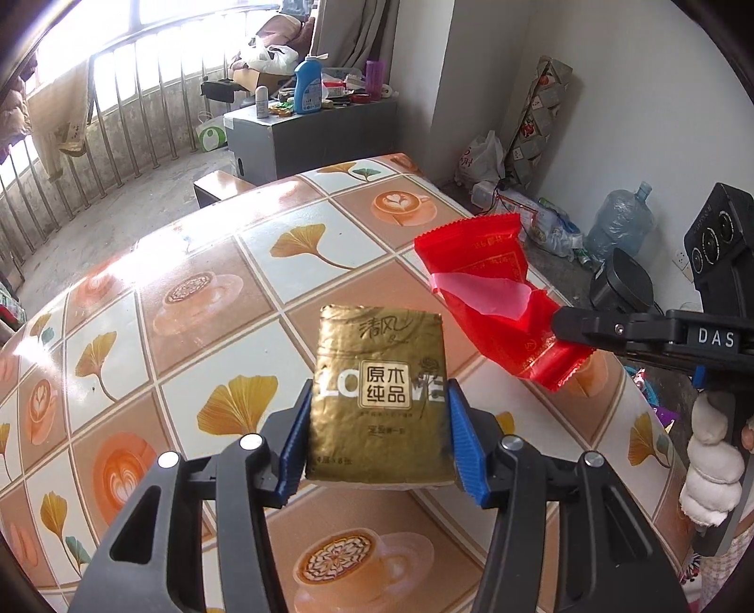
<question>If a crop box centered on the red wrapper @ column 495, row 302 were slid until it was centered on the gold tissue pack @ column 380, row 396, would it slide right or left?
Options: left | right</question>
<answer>left</answer>
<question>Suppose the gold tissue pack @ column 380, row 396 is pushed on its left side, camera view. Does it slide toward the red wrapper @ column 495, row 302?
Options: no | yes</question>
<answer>yes</answer>
